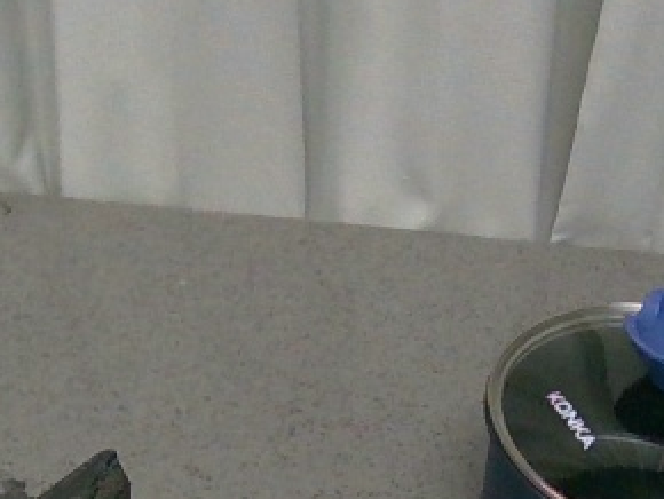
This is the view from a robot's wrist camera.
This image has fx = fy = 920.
Input: Along the viewing direction, how far away is the spot at pixel (195,8)? (Unit: inches) Just the number.
Output: 26.5
Input: Along the viewing direction, how far away is the spot at pixel (104,344)? (Unit: inches) Just the number.
Output: 23.5
Input: Along the viewing direction, how far away is the spot at pixel (470,232)? (Unit: inches) Just the number.
Output: 28.5
Input: Along the viewing direction, how far away is the spot at pixel (97,438)? (Unit: inches) Just the number.
Output: 20.4
Input: Along the viewing direction, how far away is the spot at pixel (168,161)? (Unit: inches) Just the number.
Output: 29.2
Input: Along the viewing direction, how far away is the spot at pixel (154,360)? (Unit: inches) Just the number.
Output: 22.9
Input: Say the depth of the spot at pixel (179,387). (Unit: inches) Just the number.
Output: 21.9
